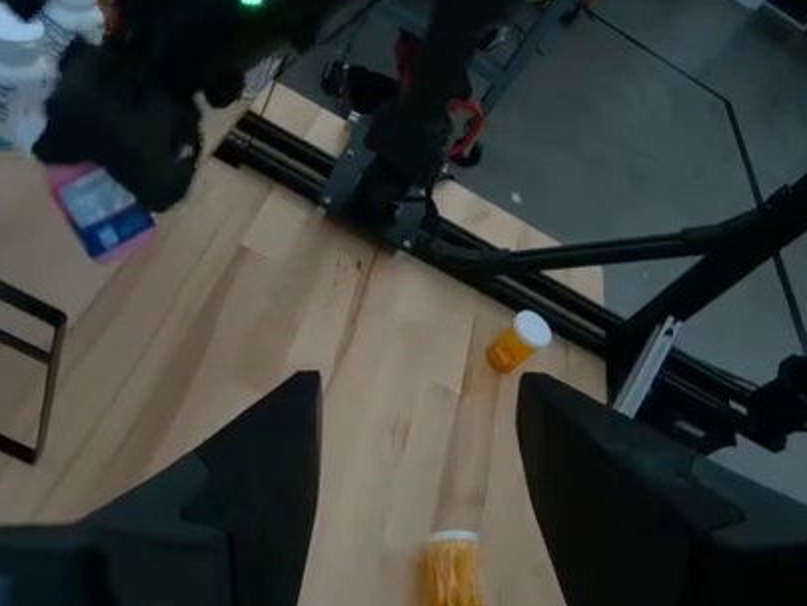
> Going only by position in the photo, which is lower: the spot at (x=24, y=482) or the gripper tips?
The spot at (x=24, y=482).
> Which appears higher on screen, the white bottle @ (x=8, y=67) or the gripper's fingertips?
The white bottle @ (x=8, y=67).
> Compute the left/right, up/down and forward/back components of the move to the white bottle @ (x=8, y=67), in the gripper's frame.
Left: 23.6 centimetres, up: 5.2 centimetres, forward: 32.6 centimetres.
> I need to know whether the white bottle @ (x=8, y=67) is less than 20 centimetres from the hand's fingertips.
No.
